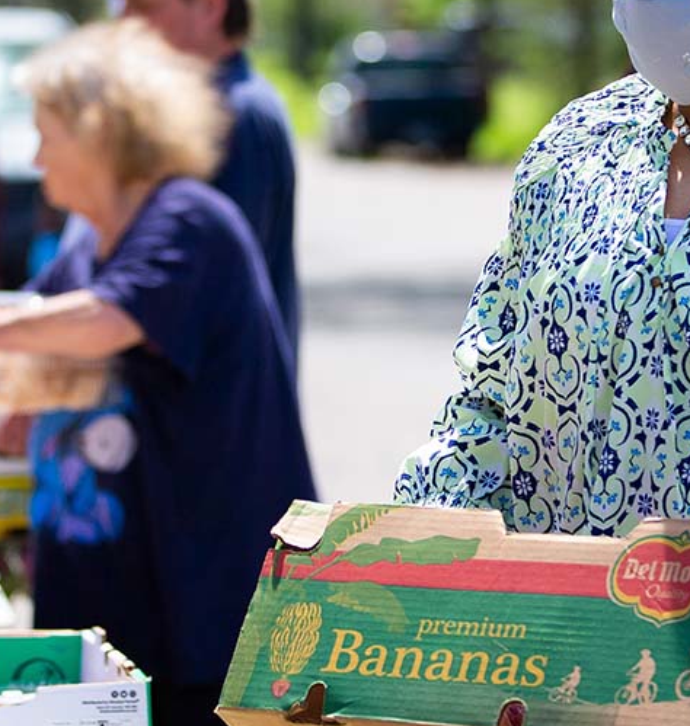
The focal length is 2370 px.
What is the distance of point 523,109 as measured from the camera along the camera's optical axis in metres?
38.3

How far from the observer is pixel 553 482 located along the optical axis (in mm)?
2603

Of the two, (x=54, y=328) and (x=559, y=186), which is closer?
(x=559, y=186)

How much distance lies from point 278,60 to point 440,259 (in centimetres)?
6007

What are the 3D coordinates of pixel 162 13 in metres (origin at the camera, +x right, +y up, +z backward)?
(-0.41, 0.79, -5.37)

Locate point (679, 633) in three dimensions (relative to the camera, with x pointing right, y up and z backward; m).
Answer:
(0.31, -0.25, -2.17)

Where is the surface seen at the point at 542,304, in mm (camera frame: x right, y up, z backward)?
(215, 63, -2570)

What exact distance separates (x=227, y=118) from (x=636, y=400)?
2372 mm

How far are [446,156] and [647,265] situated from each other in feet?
104

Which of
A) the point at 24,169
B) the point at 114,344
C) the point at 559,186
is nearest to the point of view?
the point at 559,186

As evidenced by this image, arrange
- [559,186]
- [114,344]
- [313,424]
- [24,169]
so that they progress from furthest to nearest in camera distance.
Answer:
[24,169] > [313,424] > [114,344] > [559,186]

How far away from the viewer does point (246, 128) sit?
5.17 m

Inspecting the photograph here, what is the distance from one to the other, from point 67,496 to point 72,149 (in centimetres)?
66

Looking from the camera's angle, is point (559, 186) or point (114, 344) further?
point (114, 344)

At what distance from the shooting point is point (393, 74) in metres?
34.3

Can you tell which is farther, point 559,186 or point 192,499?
point 192,499

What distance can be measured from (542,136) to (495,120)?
111 feet

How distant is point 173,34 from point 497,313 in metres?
2.84

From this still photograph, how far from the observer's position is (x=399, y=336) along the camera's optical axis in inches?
563

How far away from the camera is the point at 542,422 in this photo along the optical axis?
8.53 ft

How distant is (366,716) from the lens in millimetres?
2256

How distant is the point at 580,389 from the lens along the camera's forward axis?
8.30ft

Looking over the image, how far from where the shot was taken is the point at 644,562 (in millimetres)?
2228
